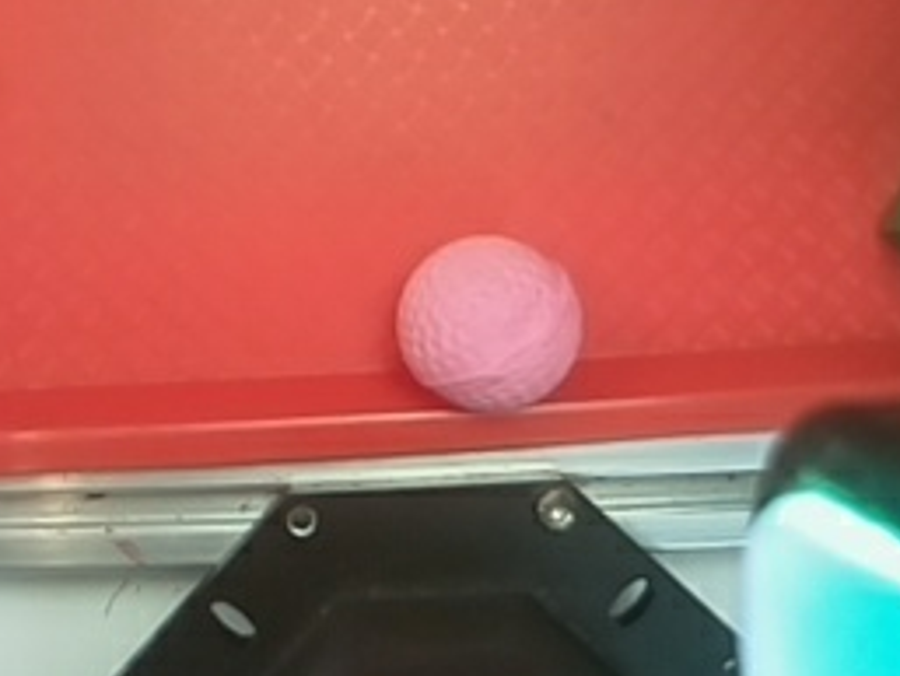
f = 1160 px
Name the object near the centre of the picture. A pink textured ball.
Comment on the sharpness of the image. Soft and somewhat blurry.
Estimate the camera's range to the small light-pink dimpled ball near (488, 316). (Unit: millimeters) 249
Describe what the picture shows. A pink textured ball rests against the raised edge of a red surface, with a black bracket-like part below it and a blurry white and turquoise object at the lower right.
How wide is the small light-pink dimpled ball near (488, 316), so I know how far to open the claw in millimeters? 41
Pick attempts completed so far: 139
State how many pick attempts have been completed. 139 pick attempts have been completed.
